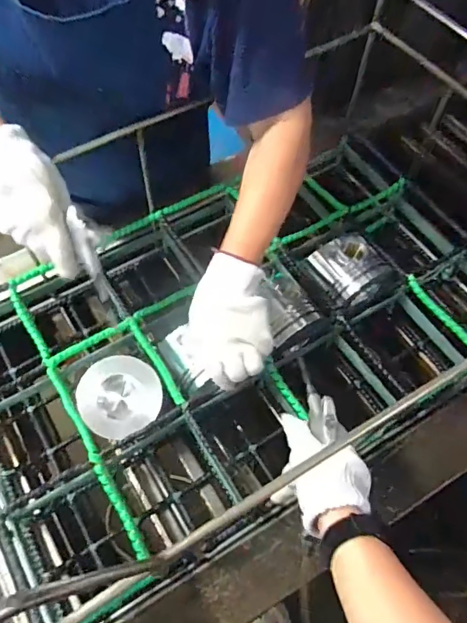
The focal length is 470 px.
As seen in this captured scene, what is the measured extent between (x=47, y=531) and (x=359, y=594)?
1.413ft

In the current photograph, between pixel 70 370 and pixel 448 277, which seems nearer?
pixel 70 370

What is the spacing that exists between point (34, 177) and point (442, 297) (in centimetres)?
70.3

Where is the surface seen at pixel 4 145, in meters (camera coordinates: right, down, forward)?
(-0.244, -0.173, 0.501)

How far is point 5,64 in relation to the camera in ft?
1.978

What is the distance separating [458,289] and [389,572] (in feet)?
1.891

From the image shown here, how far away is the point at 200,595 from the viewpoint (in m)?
0.549

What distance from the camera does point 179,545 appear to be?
0.374m

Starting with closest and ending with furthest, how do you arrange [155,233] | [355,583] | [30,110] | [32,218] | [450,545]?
[355,583]
[32,218]
[30,110]
[155,233]
[450,545]

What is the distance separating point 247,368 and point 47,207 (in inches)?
11.63

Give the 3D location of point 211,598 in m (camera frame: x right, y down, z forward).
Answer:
(-0.028, 0.357, 0.548)

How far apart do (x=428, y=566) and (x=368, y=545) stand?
87.7 cm

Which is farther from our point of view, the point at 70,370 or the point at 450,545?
the point at 450,545

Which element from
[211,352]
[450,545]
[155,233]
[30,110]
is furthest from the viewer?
[450,545]

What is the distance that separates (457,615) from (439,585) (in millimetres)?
75

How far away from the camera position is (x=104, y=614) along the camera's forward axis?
0.560m

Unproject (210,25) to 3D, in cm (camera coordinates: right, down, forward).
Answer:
(-2.8, -31.3, 55.1)

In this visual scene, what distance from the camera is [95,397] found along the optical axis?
0.617m

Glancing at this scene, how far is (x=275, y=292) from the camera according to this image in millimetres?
690

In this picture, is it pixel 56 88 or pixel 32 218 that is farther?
pixel 56 88

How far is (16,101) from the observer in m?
0.652

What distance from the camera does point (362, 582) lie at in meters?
0.402

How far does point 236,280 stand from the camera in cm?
58.7
